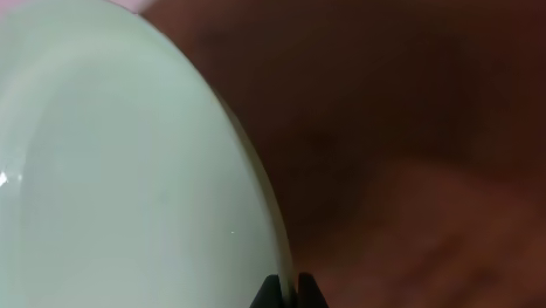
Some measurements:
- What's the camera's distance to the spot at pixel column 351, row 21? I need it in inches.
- About 9.3 inches
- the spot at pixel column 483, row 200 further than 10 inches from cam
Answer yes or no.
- No
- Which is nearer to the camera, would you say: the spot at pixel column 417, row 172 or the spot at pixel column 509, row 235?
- The spot at pixel column 509, row 235
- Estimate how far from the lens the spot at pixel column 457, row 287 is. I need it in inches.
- About 7.0 inches
